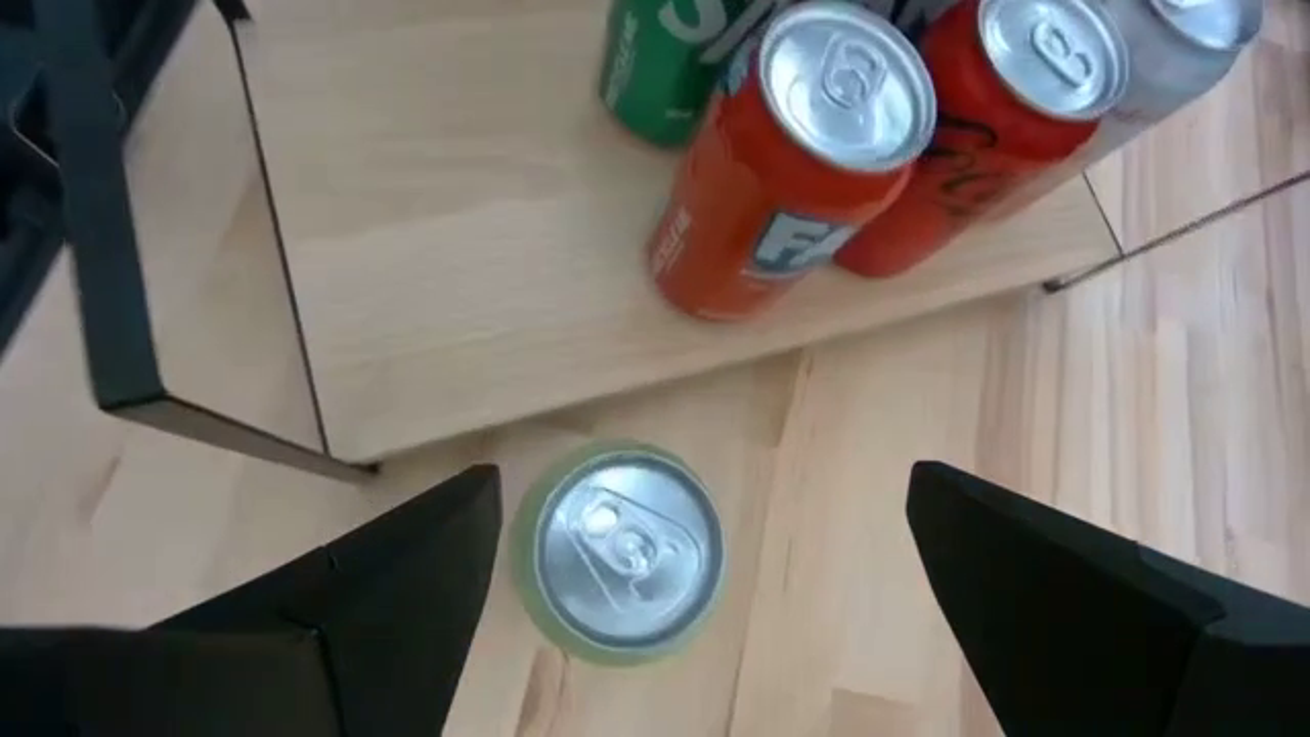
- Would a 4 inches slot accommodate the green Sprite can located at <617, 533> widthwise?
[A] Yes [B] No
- [A]
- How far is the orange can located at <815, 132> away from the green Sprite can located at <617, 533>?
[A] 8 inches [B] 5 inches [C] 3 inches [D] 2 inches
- [B]
